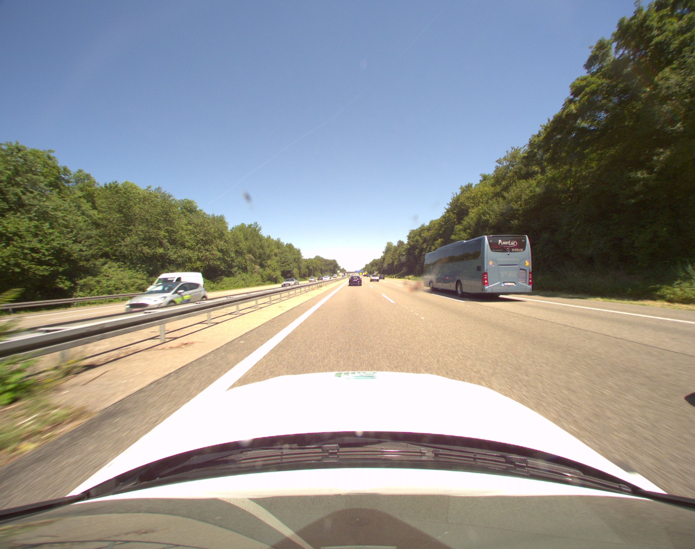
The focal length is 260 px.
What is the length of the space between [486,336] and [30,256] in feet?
108

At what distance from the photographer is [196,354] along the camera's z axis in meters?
4.99

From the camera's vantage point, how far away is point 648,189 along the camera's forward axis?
45.3 ft

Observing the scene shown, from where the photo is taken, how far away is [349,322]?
314 inches

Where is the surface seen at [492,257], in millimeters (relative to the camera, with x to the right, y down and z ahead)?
(6735, -743, 12480)

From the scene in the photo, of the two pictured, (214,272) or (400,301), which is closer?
(400,301)

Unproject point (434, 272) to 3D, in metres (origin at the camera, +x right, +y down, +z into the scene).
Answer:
(6.84, -0.01, 21.57)

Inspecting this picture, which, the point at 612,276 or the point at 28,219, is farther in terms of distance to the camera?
the point at 28,219

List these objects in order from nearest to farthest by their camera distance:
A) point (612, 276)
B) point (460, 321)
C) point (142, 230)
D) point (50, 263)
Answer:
point (460, 321) → point (612, 276) → point (50, 263) → point (142, 230)

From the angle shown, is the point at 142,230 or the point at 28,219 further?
the point at 142,230

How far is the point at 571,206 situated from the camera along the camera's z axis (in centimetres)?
2090

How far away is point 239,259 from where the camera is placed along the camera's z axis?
63300mm

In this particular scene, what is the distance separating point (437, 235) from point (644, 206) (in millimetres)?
41787

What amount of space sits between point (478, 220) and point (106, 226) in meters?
48.6

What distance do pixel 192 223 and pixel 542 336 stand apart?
60.4m

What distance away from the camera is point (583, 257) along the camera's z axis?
64.4 feet

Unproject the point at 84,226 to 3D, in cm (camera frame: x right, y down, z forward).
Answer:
(-2888, -498, 2801)

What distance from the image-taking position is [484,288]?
43.5ft

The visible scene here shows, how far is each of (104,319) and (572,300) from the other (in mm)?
18146

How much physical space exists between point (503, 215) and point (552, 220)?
522 centimetres

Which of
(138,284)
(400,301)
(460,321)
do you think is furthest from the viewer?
(138,284)

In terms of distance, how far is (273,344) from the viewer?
5.67 m

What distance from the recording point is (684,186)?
13105 mm
